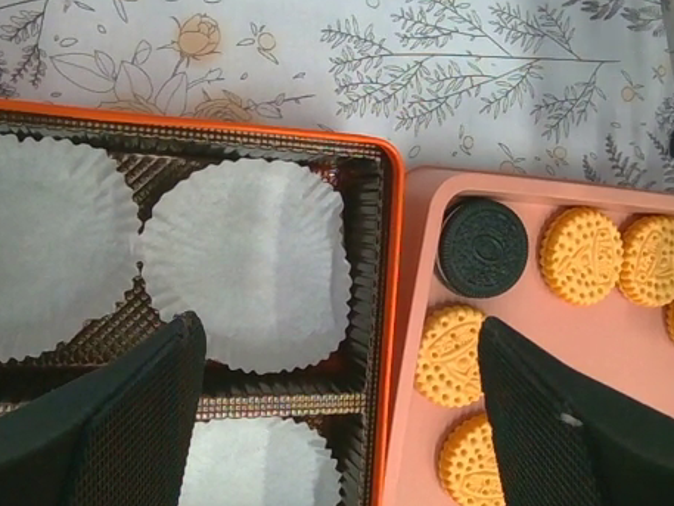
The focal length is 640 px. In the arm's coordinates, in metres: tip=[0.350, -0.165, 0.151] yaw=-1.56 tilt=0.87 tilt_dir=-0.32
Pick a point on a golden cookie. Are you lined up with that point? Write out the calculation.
Golden cookie: at (581, 244)
Spot straight below the gripper: (240, 272)
Gap right in the picture ≈ 0.165 m
Gap up in the picture ≈ 0.010 m
Picture right, in the arm's axes = (cos(yaw), sin(yaw)) = (cos(-1.56), sin(-1.56)) = (0.011, -1.000)
Picture up, in the arm's axes = (-sin(yaw), cos(yaw)) = (1.000, 0.011)
Move = gap right · picture right + gap up · picture up = 0.165 · (0.011, -1.000) + 0.010 · (1.000, 0.011) = (0.012, -0.165) m
Target = tip + move = (0.350, -0.165) + (0.012, -0.165) = (0.362, -0.330) m
Distance to move = √(0.012² + (-0.165)²) = 0.165 m
Lined up (within 0.02 m)? 0.165 ≥ 0.02, so no
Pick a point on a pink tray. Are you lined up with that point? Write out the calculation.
Pink tray: at (608, 337)
Spot straight below the gripper: (240, 272)
Gap right in the picture ≈ 0.195 m
Gap up in the picture ≈ -0.041 m
Picture right, in the arm's axes = (cos(yaw), sin(yaw)) = (cos(-1.56), sin(-1.56)) = (0.011, -1.000)
Picture up, in the arm's axes = (-sin(yaw), cos(yaw)) = (1.000, 0.011)
Move = gap right · picture right + gap up · picture up = 0.195 · (0.011, -1.000) + (-0.041) · (1.000, 0.011) = (-0.039, -0.195) m
Target = tip + move = (0.350, -0.165) + (-0.039, -0.195) = (0.311, -0.360) m
Distance to move = √((-0.039)² + (-0.195)²) = 0.199 m
Lined up (within 0.02 m)? 0.199 ≥ 0.02, so no
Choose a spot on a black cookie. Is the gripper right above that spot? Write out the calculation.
Black cookie: at (481, 251)
Spot straight below the gripper: (240, 272)
Gap right in the picture ≈ 0.106 m
Gap up in the picture ≈ 0.008 m
Picture right, in the arm's axes = (cos(yaw), sin(yaw)) = (cos(-1.56), sin(-1.56)) = (0.011, -1.000)
Picture up, in the arm's axes = (-sin(yaw), cos(yaw)) = (1.000, 0.011)
Move = gap right · picture right + gap up · picture up = 0.106 · (0.011, -1.000) + 0.008 · (1.000, 0.011) = (0.009, -0.106) m
Target = tip + move = (0.350, -0.165) + (0.009, -0.106) = (0.359, -0.271) m
Distance to move = √(0.009² + (-0.106)²) = 0.106 m
Lined up (within 0.02 m)? 0.106 ≥ 0.02, so no
